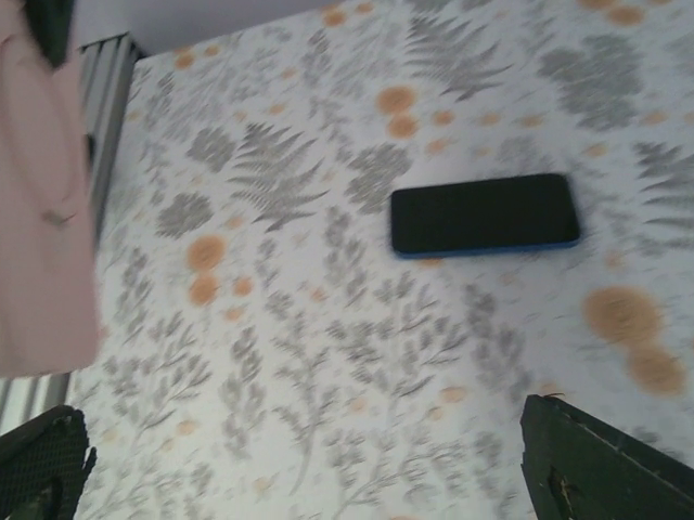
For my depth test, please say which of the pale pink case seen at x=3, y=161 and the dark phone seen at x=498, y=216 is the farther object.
The dark phone.
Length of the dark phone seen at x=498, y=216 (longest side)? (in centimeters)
14.2 cm.
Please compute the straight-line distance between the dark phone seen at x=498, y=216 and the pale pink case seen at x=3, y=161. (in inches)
13.9 in.
